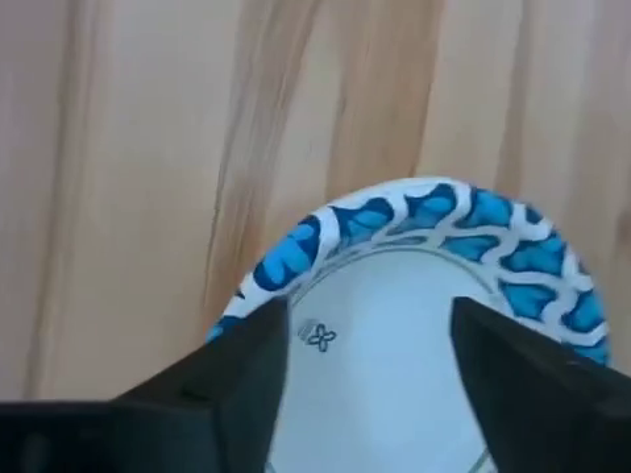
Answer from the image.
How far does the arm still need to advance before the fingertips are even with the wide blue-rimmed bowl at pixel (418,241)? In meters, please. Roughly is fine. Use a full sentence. Along the gripper's pointing direction, the wide blue-rimmed bowl at pixel (418,241) lies ahead of the fingertips by 0.08 m.
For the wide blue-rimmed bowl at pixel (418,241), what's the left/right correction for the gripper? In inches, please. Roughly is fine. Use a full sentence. The sideways correction needed to align the end effector with the wide blue-rimmed bowl at pixel (418,241) is 1 in to the right.
